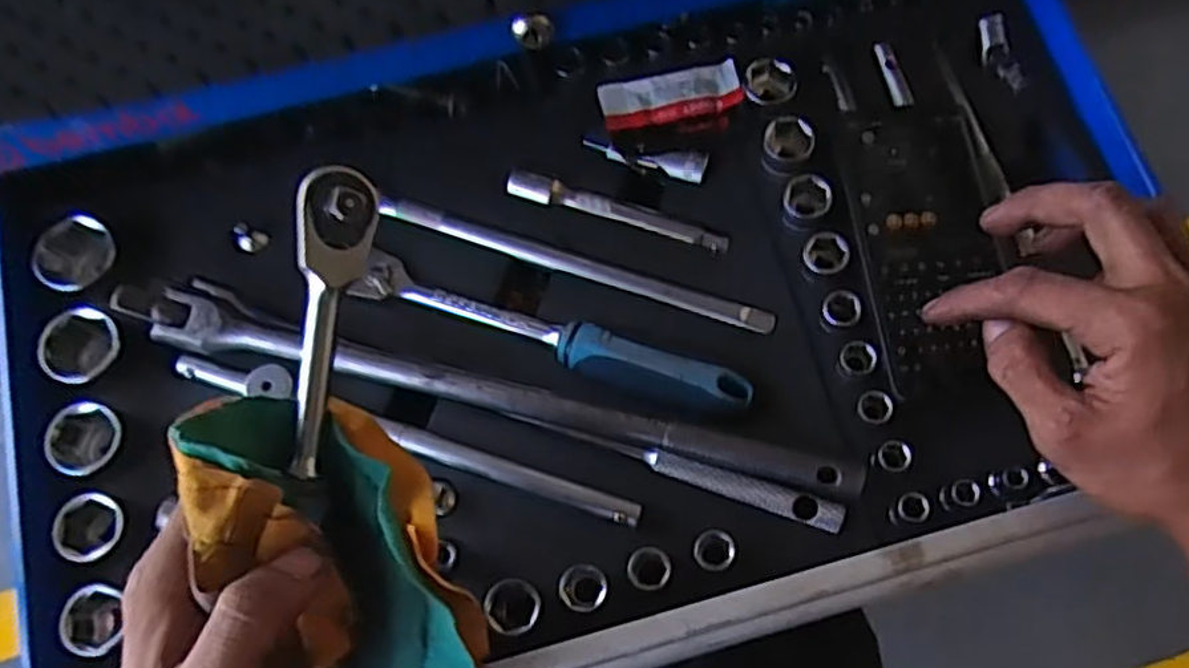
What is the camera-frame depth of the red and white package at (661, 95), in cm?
46.1
